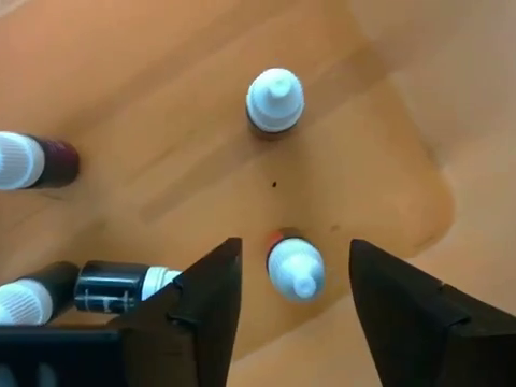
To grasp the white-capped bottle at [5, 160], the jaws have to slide left.
